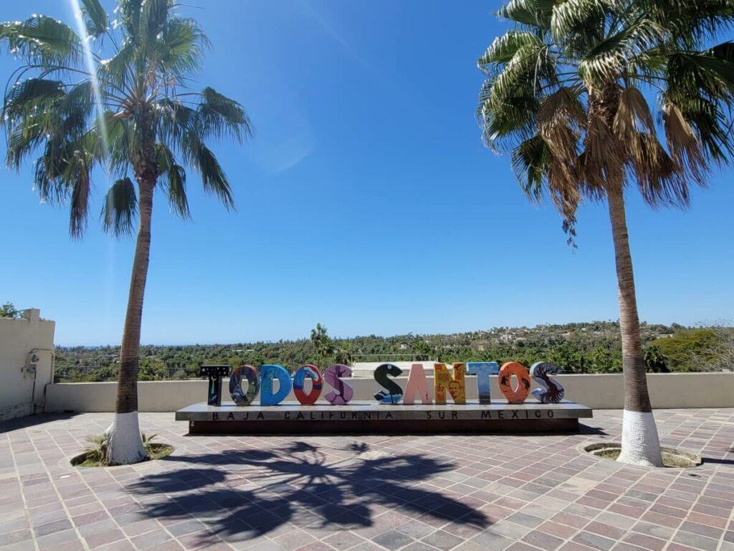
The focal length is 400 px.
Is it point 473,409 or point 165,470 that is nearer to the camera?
point 165,470

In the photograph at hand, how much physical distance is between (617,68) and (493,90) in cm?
198

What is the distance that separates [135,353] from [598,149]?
864cm

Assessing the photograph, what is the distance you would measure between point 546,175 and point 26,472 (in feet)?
33.8

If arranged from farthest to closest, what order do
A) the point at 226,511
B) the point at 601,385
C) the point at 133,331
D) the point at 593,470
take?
the point at 601,385
the point at 133,331
the point at 593,470
the point at 226,511

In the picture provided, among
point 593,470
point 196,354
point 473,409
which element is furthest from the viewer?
point 196,354

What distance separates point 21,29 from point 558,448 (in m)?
11.4

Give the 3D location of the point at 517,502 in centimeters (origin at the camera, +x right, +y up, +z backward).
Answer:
(180, -272, -486)

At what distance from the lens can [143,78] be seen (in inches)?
289

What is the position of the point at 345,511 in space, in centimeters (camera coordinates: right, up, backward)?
(-25, -273, -468)

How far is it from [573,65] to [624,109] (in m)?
1.49

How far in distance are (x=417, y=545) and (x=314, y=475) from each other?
99.8 inches

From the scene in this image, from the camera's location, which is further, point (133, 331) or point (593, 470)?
point (133, 331)

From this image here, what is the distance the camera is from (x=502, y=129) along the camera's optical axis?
807cm

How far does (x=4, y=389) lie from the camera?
424 inches

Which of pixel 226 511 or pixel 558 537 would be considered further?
pixel 226 511

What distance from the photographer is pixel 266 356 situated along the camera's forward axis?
1618 inches

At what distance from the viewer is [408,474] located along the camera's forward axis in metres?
5.96

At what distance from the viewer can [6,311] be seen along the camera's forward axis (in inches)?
507

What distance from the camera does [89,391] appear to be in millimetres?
12109

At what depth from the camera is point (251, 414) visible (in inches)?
348

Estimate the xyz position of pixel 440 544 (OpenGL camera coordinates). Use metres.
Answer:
(0.70, -2.57, -3.87)

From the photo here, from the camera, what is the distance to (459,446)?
754 centimetres
